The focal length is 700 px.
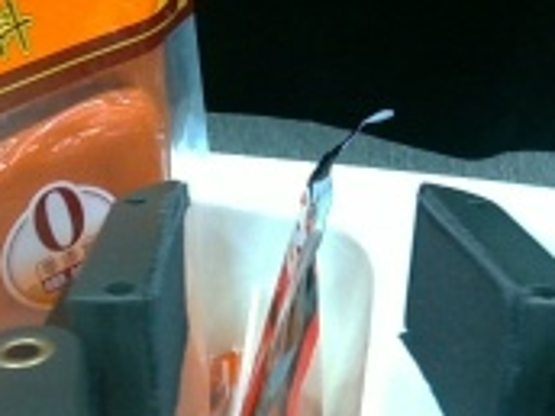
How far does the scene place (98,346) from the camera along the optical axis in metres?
0.080

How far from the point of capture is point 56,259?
17.6 centimetres

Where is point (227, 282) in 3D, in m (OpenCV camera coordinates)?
(-0.017, 0.026, 0.241)

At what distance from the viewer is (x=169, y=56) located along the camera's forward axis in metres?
0.183

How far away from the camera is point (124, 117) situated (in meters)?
0.174

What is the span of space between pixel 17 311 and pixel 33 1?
0.075 m

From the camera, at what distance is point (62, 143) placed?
0.165 m

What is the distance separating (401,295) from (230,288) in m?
0.112

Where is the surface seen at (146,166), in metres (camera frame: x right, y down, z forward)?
(-0.034, -0.011, 0.183)

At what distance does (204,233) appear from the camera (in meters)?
0.234

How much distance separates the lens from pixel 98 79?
0.553 ft

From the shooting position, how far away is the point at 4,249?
0.542ft

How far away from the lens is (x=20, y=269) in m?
0.170

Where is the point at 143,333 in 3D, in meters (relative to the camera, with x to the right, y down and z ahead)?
(-0.016, 0.015, 0.080)
